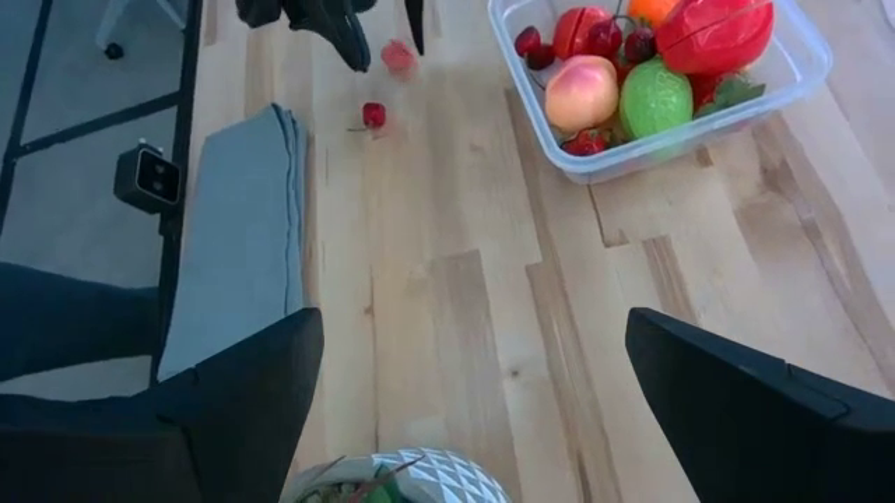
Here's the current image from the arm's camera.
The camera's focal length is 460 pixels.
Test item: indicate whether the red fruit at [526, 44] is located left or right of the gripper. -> right
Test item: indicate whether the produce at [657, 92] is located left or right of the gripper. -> right
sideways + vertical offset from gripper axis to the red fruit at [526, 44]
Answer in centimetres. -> 5.2 centimetres right, 8.2 centimetres up
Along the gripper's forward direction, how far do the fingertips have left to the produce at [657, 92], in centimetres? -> 21.7 centimetres
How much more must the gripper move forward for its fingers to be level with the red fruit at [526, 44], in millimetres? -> 301 millimetres
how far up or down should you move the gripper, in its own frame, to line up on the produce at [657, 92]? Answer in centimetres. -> 4.8 centimetres up
